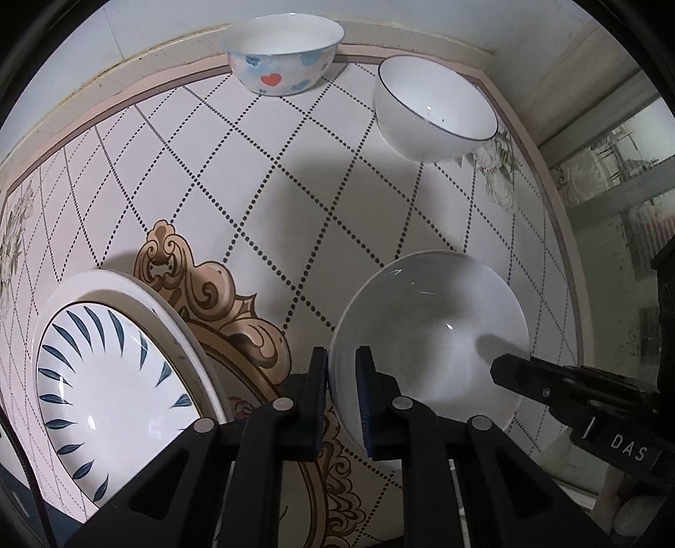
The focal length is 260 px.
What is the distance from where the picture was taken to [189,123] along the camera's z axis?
0.589 ft

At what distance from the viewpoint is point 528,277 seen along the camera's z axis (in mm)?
210

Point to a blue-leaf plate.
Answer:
(105, 393)

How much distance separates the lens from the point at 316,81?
0.19 m

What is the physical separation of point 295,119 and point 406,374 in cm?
22.6

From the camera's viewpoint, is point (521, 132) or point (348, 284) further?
point (521, 132)

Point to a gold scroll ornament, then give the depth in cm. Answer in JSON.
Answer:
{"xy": [211, 291], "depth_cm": 16.3}

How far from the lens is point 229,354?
0.520 ft

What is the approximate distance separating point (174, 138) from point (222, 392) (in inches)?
8.70

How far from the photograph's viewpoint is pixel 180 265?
16.2 cm

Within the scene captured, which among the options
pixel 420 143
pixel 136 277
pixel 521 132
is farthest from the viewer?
pixel 521 132

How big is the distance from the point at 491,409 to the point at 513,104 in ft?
1.53

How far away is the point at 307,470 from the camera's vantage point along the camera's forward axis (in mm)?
153

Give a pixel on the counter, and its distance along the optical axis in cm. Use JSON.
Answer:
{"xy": [274, 198], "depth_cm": 18.1}

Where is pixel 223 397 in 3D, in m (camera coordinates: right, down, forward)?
(-0.062, 0.060, 0.121)

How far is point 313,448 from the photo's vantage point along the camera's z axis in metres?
0.06

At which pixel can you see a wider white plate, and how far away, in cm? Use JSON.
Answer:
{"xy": [139, 295], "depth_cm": 11.5}

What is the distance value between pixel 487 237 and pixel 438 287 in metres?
0.11

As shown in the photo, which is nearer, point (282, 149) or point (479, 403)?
point (479, 403)

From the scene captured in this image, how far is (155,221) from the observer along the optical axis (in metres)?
0.16

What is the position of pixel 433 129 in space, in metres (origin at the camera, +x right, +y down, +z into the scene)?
(0.067, -0.112, 0.150)
